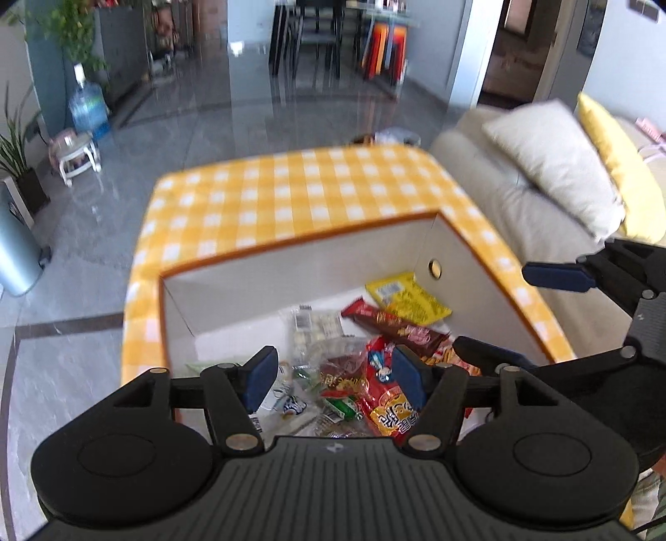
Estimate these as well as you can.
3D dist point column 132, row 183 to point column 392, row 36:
2.181 metres
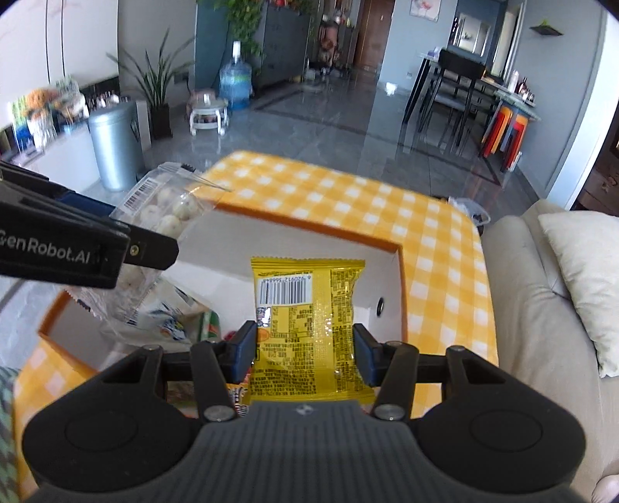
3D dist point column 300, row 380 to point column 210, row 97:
2.022 metres
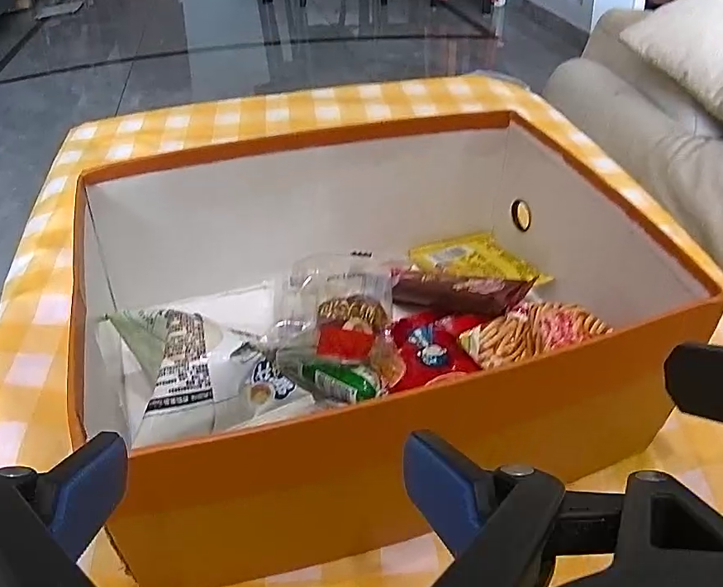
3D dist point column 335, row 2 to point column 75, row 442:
2.957 metres
